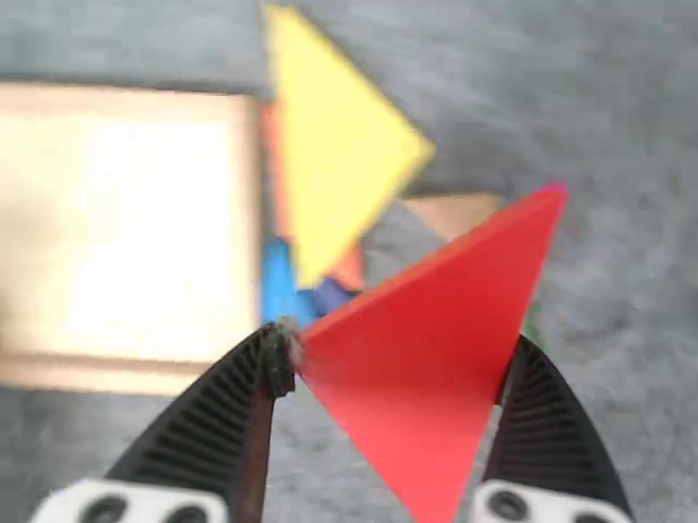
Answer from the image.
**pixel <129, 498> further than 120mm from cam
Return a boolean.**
false

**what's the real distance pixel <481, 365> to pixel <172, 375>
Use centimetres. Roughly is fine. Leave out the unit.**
14

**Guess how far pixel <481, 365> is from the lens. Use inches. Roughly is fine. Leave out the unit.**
5

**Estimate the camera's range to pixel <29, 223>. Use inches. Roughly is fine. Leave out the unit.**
8

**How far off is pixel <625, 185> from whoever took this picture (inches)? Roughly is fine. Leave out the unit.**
7

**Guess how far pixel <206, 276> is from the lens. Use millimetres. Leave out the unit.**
199

